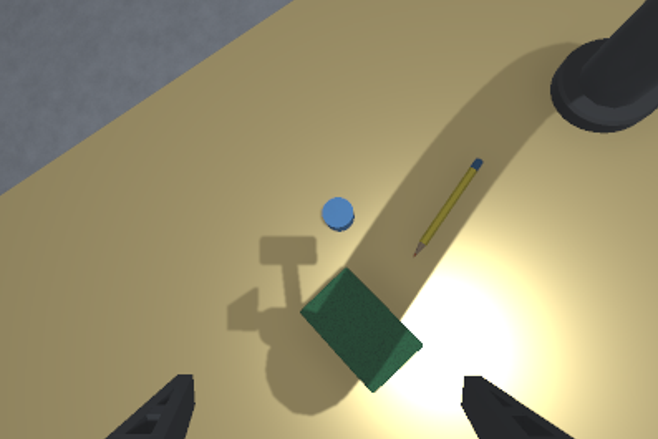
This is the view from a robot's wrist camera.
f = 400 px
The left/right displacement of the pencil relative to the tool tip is 147 mm to the right.
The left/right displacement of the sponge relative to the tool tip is 54 mm to the right.
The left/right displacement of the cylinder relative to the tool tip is 38 mm to the right.
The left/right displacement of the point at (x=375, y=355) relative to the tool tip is 66 mm to the right.
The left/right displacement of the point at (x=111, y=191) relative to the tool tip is 229 mm to the left.
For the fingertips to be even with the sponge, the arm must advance 237 mm.
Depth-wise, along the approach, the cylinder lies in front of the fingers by 294 mm.
